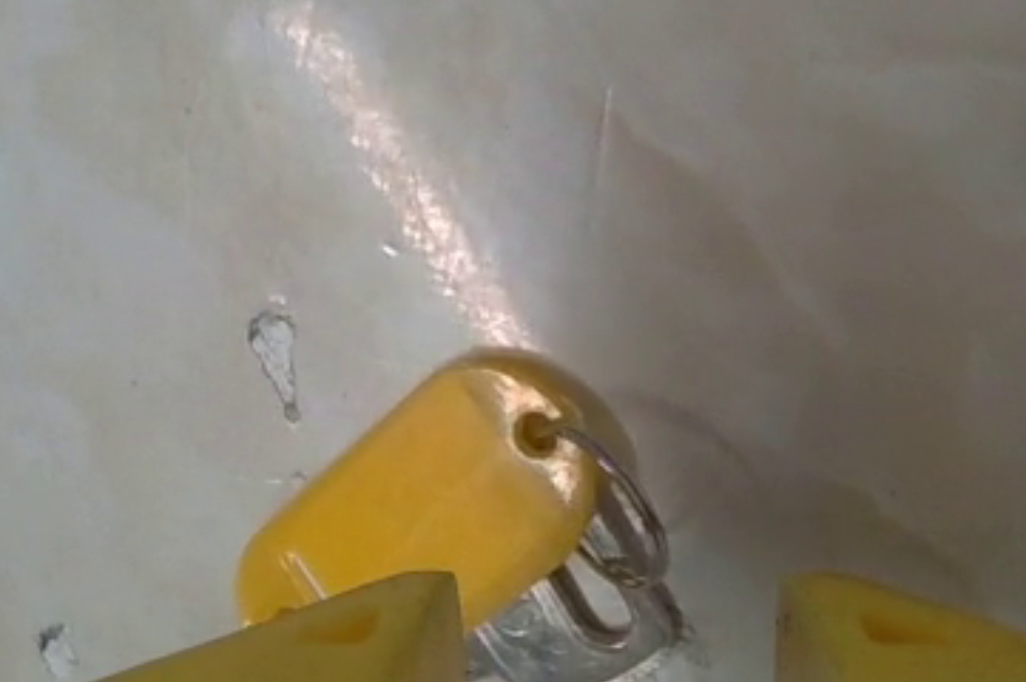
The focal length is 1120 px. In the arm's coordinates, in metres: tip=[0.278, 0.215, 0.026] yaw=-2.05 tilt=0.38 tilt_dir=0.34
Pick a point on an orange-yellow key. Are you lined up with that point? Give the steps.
Orange-yellow key: at (430, 495)
Going straight down, the gripper lands at: (667, 537)
Gap right in the picture ≈ -0.022 m
Gap up in the picture ≈ 0.004 m
Picture right, in the arm's axes = (cos(yaw), sin(yaw)) = (cos(-2.05), sin(-2.05)) = (-0.461, -0.887)
Picture up, in the arm's axes = (-sin(yaw), cos(yaw)) = (0.887, -0.461)
Move = gap right * picture right + gap up * picture up = -0.022 * (-0.461, -0.887) + 0.004 * (0.887, -0.461) = (0.014, 0.018) m
Target = tip + move = (0.278, 0.215) + (0.014, 0.018) = (0.292, 0.233) m
Length of the move = sqrt(0.014^2 + 0.018^2) = 0.023 m
Lined up (within 0.02 m)? 0.023 >= 0.02, so no
